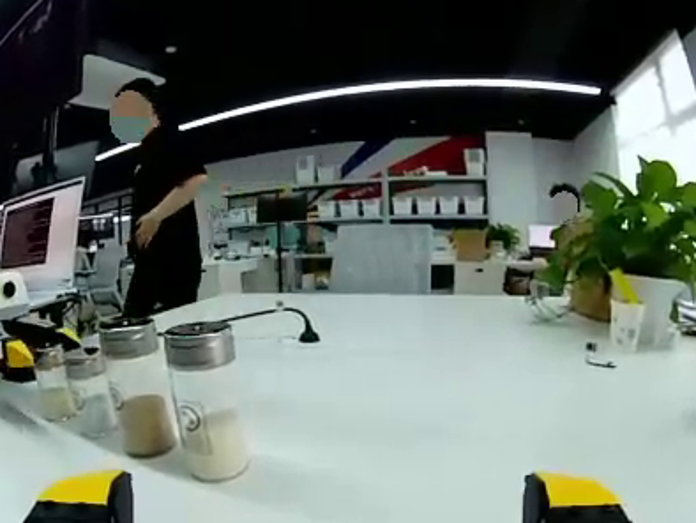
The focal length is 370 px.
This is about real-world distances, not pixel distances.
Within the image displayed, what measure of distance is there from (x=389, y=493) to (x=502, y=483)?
0.090 metres

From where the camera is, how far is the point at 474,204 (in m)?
5.056

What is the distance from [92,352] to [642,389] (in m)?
0.661

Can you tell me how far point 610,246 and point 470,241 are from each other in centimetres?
239.7

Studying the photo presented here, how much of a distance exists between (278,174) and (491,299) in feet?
16.570

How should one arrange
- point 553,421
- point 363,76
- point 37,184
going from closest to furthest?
point 553,421 < point 37,184 < point 363,76

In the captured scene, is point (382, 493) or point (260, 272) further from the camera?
point (260, 272)

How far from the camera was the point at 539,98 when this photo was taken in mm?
4181

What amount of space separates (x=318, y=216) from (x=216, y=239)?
1.632m

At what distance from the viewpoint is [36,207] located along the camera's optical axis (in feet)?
2.127

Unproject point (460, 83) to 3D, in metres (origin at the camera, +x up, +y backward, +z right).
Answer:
(1.853, -3.404, 1.152)

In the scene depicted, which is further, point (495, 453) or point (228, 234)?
point (228, 234)

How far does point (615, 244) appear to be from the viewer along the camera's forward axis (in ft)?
1.985

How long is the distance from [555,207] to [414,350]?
205.49 inches

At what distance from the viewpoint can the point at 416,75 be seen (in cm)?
374.0

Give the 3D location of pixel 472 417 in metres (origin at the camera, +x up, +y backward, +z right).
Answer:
(-0.160, -0.348, 0.133)

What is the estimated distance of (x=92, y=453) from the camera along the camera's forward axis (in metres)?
0.258

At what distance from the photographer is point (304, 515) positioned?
8.27 inches

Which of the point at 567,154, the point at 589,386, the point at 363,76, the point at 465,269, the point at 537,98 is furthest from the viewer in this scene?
the point at 567,154

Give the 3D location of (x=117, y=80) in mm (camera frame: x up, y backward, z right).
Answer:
(1705, -2576, -2005)

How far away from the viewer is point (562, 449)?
0.871 feet

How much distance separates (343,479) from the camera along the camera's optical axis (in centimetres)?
25.4
